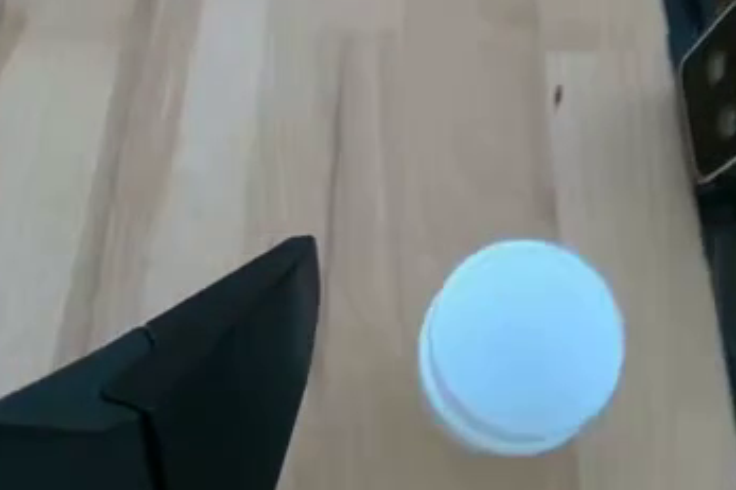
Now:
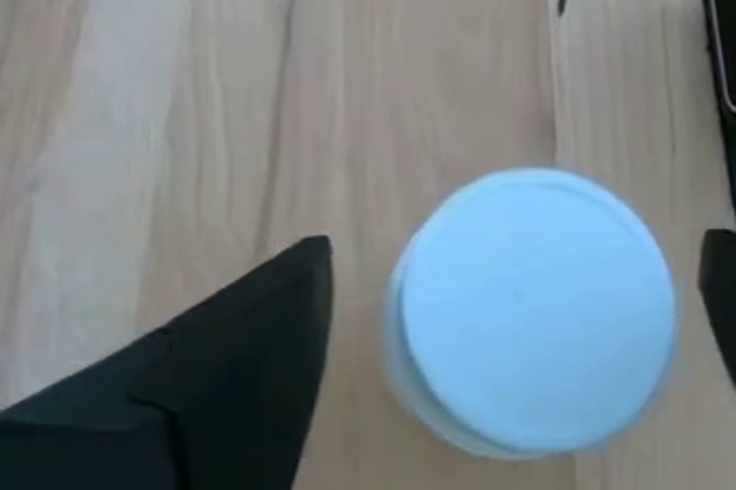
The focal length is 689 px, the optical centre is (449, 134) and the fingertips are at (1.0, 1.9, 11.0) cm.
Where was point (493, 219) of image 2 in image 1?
[490, 276]
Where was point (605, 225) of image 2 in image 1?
[570, 277]
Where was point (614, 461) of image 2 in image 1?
[608, 462]
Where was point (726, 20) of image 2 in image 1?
[692, 105]
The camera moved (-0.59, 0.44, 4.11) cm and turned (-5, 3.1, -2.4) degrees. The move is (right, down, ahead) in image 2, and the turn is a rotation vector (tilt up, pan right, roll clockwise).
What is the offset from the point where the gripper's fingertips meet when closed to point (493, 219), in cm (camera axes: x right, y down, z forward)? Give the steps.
Same point in image 1: (490, 276)
Lens distortion: small
With the camera's turn undone = (490, 276) rotated by (5, -3.1, 2.4) degrees = (448, 215)
Parallax in x = 448 − 493 = -45 px
Pixels from centre = 448 − 449 = -1 px
Depth = (focal length × move right − pixels from centre × move ahead) ÷ parallax = (689 × (-0.59) − (-1) × 4.11) ÷ (-45) = (-406.51 − (-4.11)) ÷ (-45) = -402.4 ÷ (-45) = 8.9 cm
Right of the camera = (x − centre x) × depth ÷ focal length = (493 − 449) × 8.9 ÷ 689 = 0.6 cm
Down from the camera = (y − centre y) × depth ÷ focal length = (219 − 134) × 8.9 ÷ 689 = 1.1 cm
From the fingertips = (right, down, depth) − fingertips = (0.6, 1.1, 8.9) − (1.0, 1.9, 11.0) = (-0.4, -0.8, -2.1) cm
Between the fingers? maybe
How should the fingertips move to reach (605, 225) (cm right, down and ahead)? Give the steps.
Same point in image 1: (570, 277)
Lens distortion: small
With the camera's turn undone = (570, 277) rotated by (5, -3.1, 2.4) degrees = (526, 218)
Parallax in x = 526 − 605 = -79 px
Pixels from centre = 526 − 449 = 77 px
Depth = (focal length × move right − pixels from centre × move ahead) ÷ parallax = (689 × (-0.59) − 77 × 4.11) ÷ (-79) = (-406.51 − 316.47) ÷ (-79) = -722.98 ÷ (-79) = 9.2 cm
Right of the camera = (x − centre x) × depth ÷ focal length = (605 − 449) × 9.2 ÷ 689 = 2.1 cm
Down from the camera = (y − centre y) × depth ÷ focal length = (225 − 134) × 9.2 ÷ 689 = 1.2 cm
From the fingertips = (right, down, depth) − fingertips = (2.1, 1.2, 9.2) − (1.0, 1.9, 11.0) = (1.1, -0.7, -1.8) cm
Between the fingers? maybe
